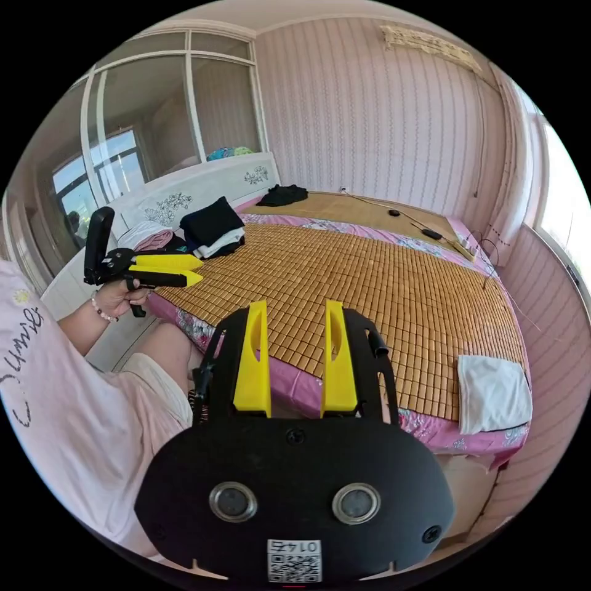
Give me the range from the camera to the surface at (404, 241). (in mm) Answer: It's roughly 923 millimetres from the lens.
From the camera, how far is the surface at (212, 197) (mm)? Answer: The surface at (212, 197) sits about 1302 millimetres away.
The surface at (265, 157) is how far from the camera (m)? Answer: I'd estimate 1.664 metres.
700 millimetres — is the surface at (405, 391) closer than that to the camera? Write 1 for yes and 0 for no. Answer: 1
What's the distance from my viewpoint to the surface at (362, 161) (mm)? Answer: Its depth is about 1450 millimetres.
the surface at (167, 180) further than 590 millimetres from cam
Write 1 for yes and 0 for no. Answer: 1
